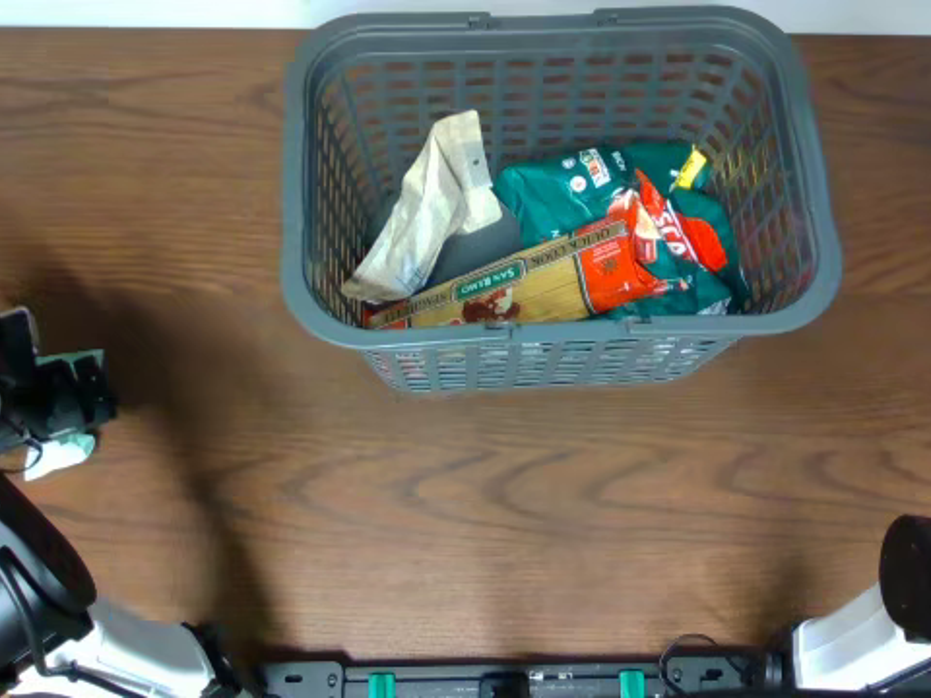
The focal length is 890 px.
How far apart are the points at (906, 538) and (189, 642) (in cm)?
51.3
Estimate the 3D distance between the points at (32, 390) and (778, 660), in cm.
66.7
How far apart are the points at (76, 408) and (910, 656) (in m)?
0.705
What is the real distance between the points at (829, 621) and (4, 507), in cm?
54.7
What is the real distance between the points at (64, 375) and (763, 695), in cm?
67.2
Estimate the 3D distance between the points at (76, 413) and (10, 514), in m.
0.377
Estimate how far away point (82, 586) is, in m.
0.489
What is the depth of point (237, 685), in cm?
70.9
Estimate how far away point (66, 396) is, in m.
0.816
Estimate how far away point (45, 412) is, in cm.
79.6
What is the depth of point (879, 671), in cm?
58.6
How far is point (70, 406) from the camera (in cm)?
81.5
